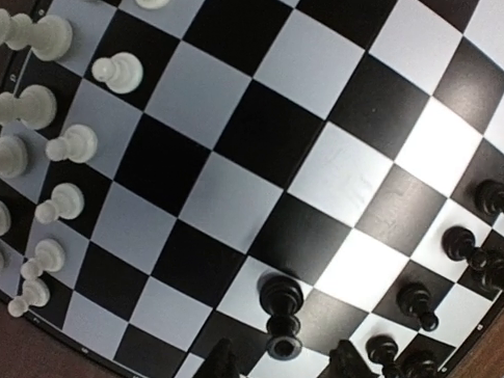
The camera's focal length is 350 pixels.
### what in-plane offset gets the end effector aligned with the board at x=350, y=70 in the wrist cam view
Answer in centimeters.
2.5 cm to the right and 7.0 cm up

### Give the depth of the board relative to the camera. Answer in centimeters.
roughly 12.8 cm

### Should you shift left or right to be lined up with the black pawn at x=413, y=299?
right

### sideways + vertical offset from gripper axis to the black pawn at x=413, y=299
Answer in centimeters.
5.8 cm to the right and 2.3 cm down

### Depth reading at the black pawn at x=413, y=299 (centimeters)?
roughly 14.2 cm

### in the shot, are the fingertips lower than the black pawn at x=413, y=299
yes

